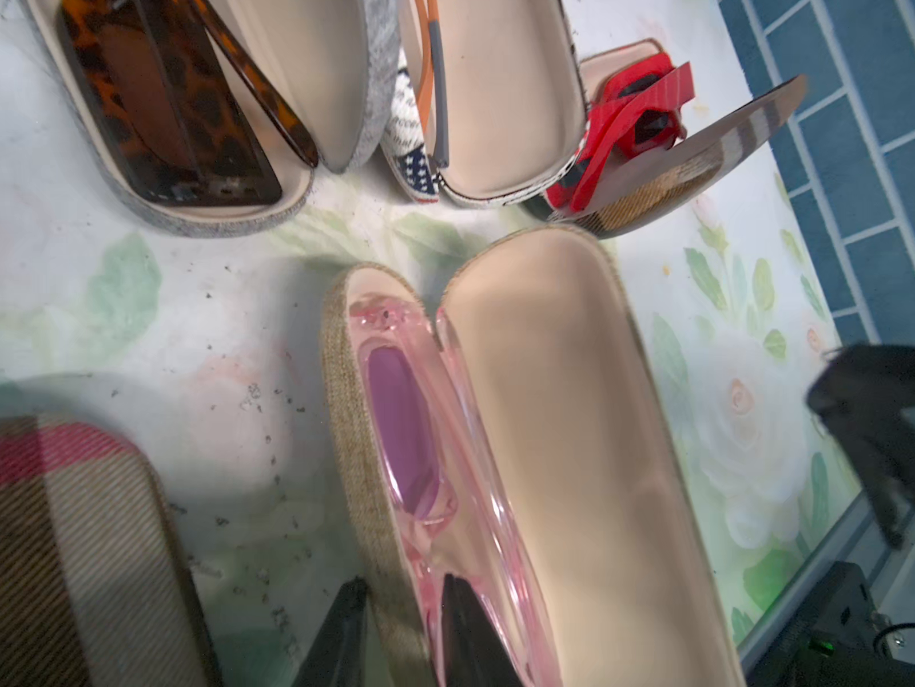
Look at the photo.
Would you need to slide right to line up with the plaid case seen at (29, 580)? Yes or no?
no
